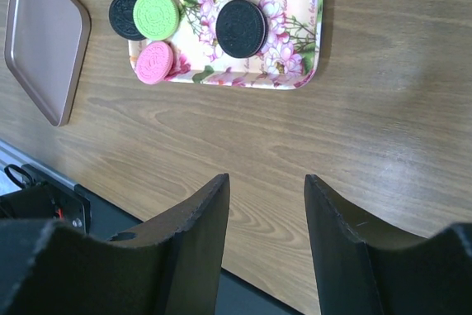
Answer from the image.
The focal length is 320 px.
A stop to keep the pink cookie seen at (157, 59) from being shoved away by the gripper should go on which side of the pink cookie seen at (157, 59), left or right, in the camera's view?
left
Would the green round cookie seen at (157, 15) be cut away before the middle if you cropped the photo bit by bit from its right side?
no
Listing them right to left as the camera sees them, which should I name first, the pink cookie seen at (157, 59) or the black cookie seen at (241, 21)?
the black cookie
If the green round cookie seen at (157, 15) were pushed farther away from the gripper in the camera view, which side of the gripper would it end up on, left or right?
left
